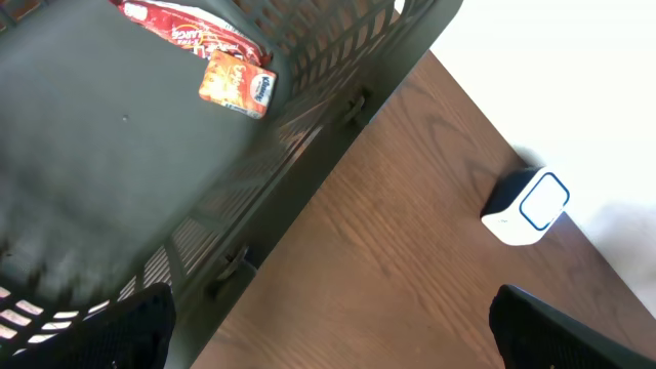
Direction to move the gripper sideways, toward the basket located at <158, 186>: left.
Horizontal side of the fingertips where the orange snack packet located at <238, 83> appears: left
In image terms, the vertical direction the orange snack packet must move to reach the basket located at <158, 186> is down.
